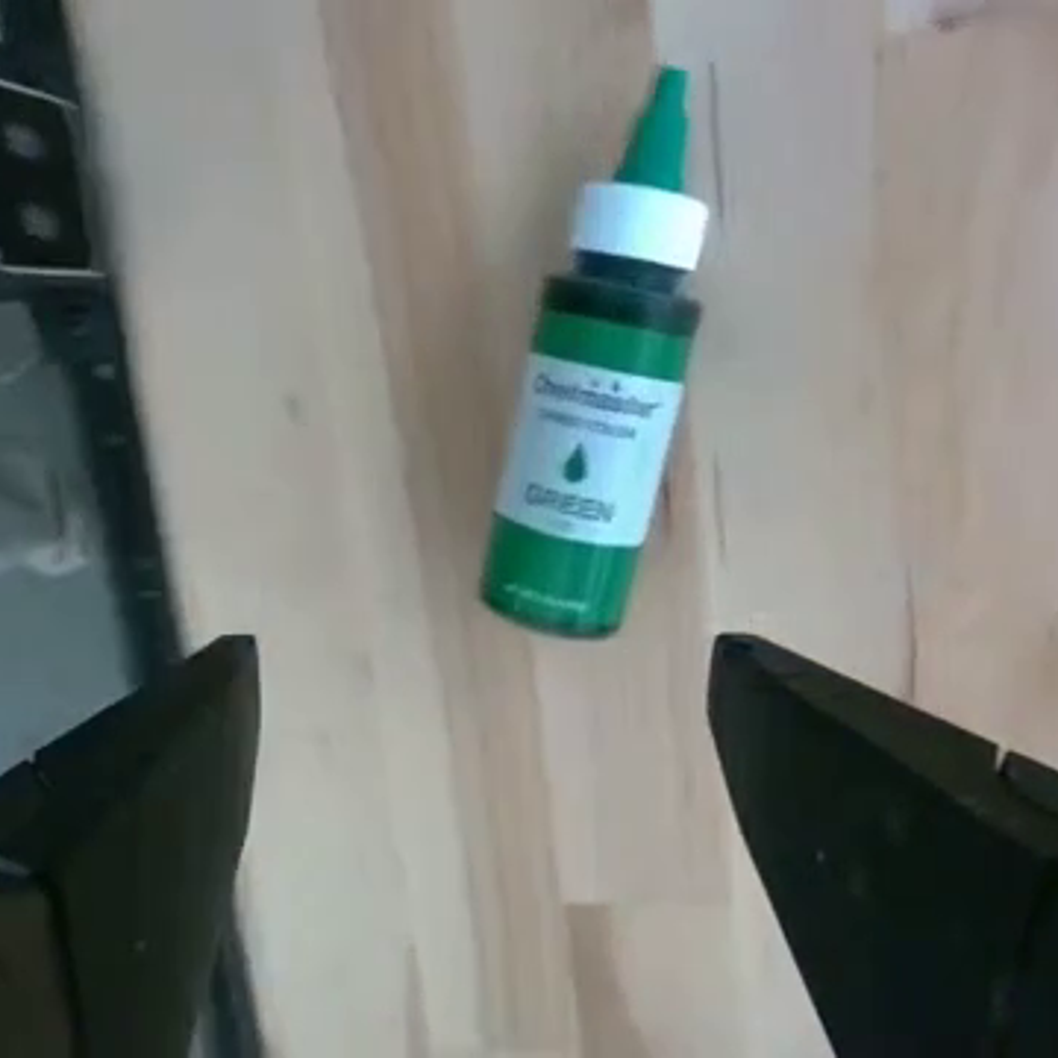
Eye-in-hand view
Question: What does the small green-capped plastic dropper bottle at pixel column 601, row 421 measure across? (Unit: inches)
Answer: 1.3

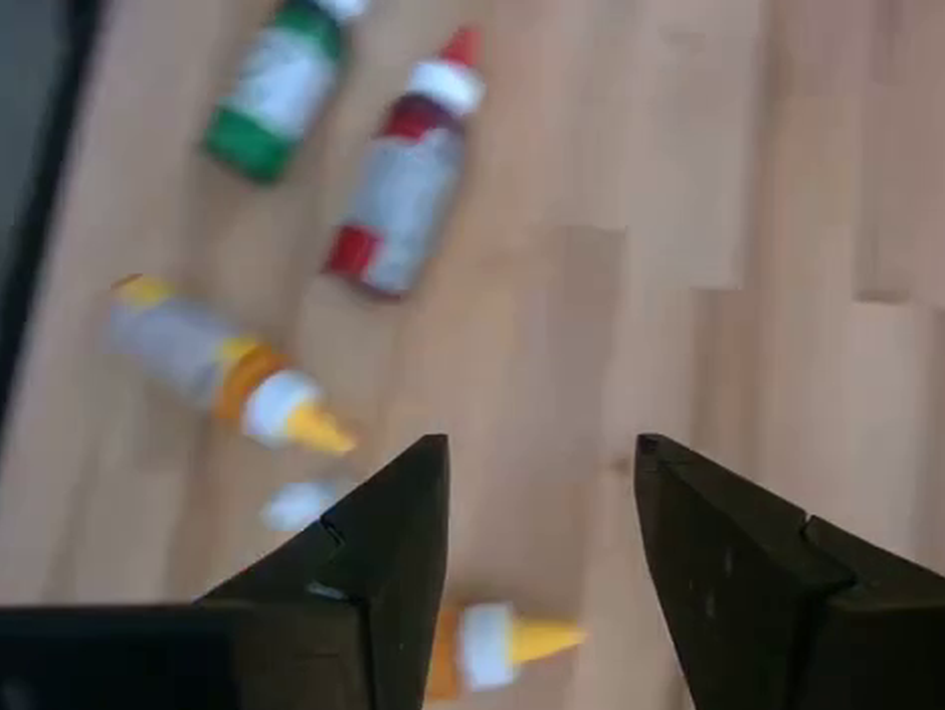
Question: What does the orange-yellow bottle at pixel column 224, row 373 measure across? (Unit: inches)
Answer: 1.3

